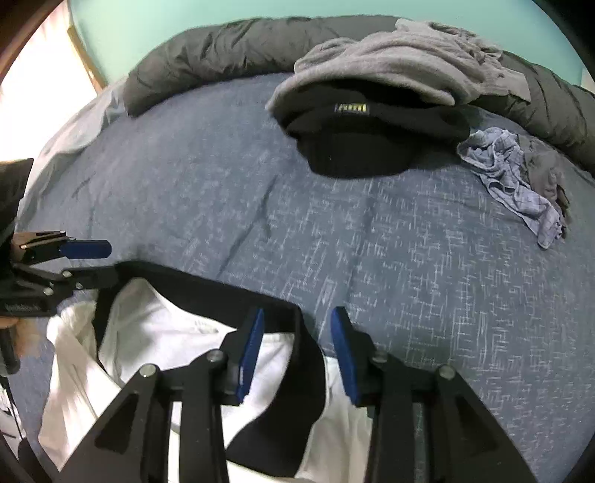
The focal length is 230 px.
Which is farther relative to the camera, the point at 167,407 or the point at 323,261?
the point at 323,261

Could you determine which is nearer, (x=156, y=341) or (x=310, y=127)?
(x=156, y=341)

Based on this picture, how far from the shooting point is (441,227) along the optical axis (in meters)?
0.184

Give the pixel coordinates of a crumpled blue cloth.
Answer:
[513,178]

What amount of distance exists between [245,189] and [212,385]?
208 mm

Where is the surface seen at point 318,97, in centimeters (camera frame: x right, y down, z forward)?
(2.1, -16.6, 20.1)

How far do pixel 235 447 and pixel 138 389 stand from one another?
9.8 centimetres

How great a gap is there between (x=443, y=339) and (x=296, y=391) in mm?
112

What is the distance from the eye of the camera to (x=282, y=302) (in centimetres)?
15.4

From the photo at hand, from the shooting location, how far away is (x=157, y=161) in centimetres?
31.4

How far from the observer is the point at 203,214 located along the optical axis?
22.8 cm

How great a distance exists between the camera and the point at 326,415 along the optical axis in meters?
0.123

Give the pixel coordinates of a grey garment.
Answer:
(391, 63)

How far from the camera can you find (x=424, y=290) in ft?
0.521

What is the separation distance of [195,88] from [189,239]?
0.616 metres

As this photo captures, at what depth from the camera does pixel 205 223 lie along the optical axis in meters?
0.220

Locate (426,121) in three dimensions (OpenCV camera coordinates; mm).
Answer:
(139, -145, 190)

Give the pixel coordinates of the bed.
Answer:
(260,193)

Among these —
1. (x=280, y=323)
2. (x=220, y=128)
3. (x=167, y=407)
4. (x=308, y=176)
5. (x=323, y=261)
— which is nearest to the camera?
(x=167, y=407)

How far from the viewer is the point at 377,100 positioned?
0.210 m
